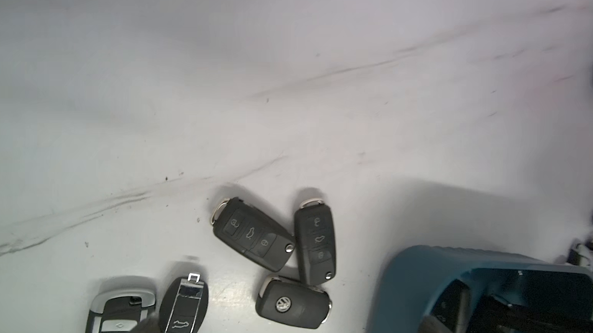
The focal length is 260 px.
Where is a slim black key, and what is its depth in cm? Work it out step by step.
Location: (245, 227)
Opposite edges: (239, 252), (265, 214)
Apparent size = √((265 - 239)² + (252 - 214)²) = 46 px
Actual size ≈ 3.3 cm
Depth = focal length × actual size / apparent size = 260 × 3.3 / 46 = 18.7 cm
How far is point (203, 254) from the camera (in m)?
0.203
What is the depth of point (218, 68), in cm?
18.4
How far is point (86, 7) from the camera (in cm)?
15.5
